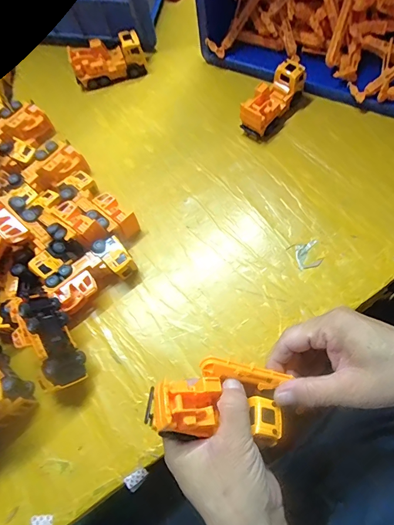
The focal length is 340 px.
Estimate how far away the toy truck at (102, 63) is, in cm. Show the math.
Opposite edges: (72, 70), (143, 50)
Actual span: about 10.7 cm
Span in the image = sqrt((143 - 72)^2 + (70 - 50)^2) = 74 px
Distance from the camera = focal length * actual span / span in the image = 340 * 10.7 / 74 = 49.2 cm
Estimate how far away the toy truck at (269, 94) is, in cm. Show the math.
Opposite edges: (304, 66), (243, 130)
Actual span: about 11.8 cm
Span in the image = sqrt((304 - 243)^2 + (130 - 66)^2) = 88 px
Distance from the camera = focal length * actual span / span in the image = 340 * 11.8 / 88 = 45.6 cm
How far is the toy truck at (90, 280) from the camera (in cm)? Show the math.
Opposite edges: (51, 296), (123, 244)
Actual span: about 10.2 cm
Span in the image = sqrt((123 - 51)^2 + (296 - 244)^2) = 89 px
Distance from the camera = focal length * actual span / span in the image = 340 * 10.2 / 89 = 39.0 cm
